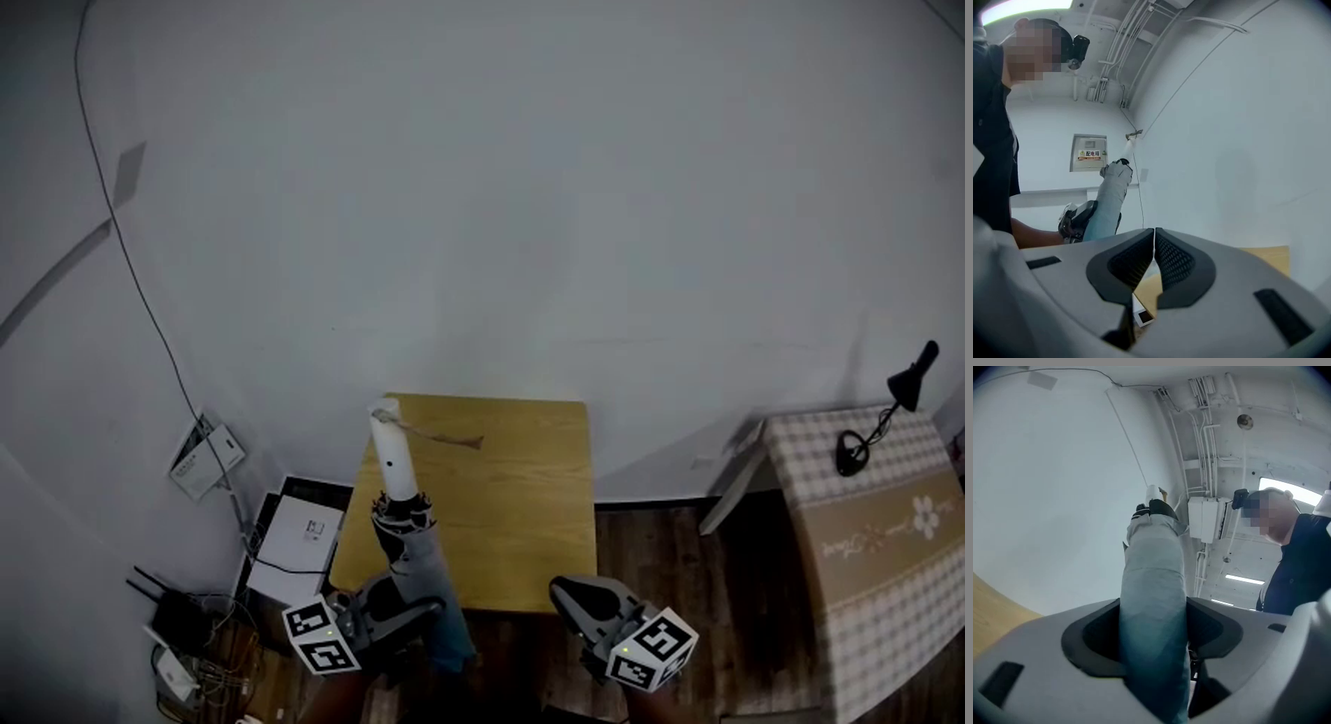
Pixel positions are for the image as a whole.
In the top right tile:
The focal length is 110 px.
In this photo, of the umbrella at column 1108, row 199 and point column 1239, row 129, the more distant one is point column 1239, row 129.
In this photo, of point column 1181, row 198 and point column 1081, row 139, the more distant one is point column 1081, row 139.
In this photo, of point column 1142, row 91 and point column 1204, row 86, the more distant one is point column 1142, row 91.
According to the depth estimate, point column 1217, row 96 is 546 millimeters from the camera.
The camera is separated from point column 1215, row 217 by 640 millimeters.
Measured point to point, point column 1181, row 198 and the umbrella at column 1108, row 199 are 795 millimeters apart.
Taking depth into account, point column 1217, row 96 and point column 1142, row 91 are 1402 millimeters apart.
